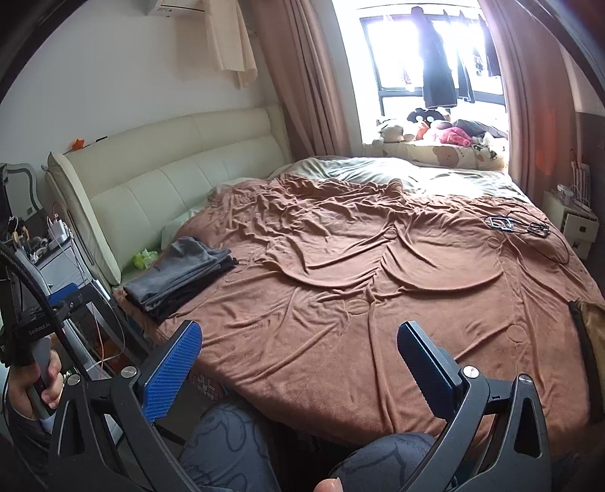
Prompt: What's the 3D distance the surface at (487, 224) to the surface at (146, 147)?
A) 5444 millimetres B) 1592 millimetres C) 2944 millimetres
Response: B

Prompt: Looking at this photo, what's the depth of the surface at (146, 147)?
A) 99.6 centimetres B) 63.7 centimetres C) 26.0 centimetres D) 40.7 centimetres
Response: A

